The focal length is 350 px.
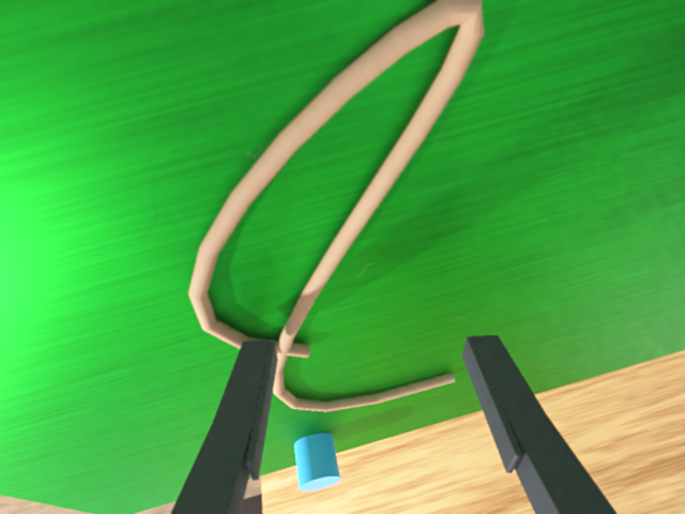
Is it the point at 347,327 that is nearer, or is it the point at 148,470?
the point at 347,327

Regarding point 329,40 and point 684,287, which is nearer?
point 329,40

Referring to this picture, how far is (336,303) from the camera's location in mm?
122

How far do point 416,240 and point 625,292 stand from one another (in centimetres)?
12.8

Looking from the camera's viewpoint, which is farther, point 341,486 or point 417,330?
point 341,486

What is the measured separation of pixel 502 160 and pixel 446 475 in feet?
1.844

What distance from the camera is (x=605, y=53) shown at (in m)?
0.079

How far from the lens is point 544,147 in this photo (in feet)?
0.308

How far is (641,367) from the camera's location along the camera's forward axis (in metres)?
0.576

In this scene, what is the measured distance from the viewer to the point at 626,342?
214mm

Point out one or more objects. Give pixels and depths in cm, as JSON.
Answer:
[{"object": "cylinder", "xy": [316, 462], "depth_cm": 19.7}]

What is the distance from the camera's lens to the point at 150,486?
0.209 meters

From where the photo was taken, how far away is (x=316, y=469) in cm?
19.4

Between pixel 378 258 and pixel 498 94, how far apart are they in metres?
0.054

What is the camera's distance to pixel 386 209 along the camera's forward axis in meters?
0.097

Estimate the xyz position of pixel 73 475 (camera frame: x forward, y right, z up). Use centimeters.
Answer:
(17.5, -13.4, -10.9)

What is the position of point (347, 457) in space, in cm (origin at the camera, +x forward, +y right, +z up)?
(55.6, 0.8, -31.9)

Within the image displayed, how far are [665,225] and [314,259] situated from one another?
0.444 ft
